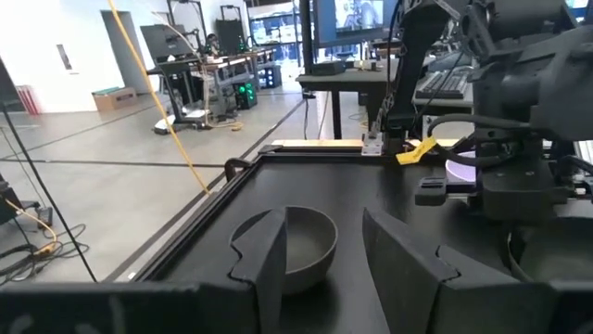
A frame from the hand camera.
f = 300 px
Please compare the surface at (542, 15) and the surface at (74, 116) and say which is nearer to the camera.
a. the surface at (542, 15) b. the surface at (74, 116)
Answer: a. the surface at (542, 15)
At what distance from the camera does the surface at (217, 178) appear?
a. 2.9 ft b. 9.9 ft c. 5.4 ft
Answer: b. 9.9 ft
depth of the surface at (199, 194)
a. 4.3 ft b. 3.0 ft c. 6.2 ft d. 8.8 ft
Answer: d. 8.8 ft
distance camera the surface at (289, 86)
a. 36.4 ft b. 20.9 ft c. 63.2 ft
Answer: b. 20.9 ft
